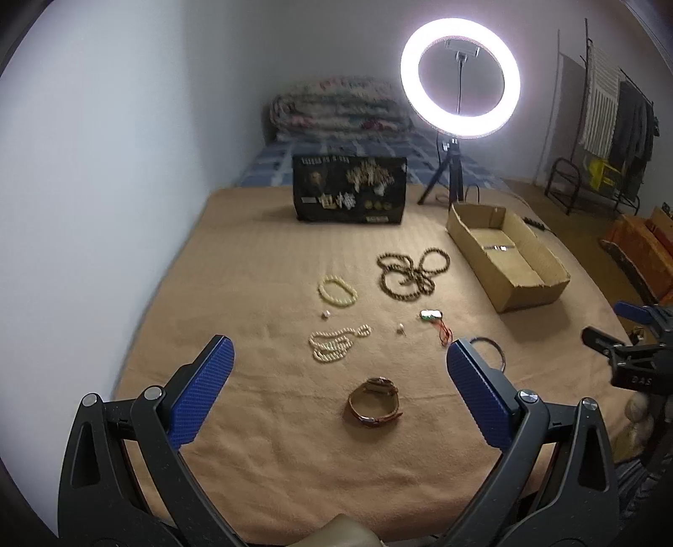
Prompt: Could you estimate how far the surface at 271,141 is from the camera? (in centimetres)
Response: 120.4 cm

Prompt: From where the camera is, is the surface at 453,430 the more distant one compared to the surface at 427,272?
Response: No

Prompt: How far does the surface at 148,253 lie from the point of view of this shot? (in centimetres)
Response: 39.1 cm

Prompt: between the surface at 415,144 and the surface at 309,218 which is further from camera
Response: The surface at 415,144

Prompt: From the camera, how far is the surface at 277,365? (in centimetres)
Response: 30.8 cm

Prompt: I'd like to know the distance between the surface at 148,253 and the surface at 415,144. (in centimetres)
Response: 125.8 cm

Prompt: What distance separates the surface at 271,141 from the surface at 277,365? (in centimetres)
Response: 121.2 cm

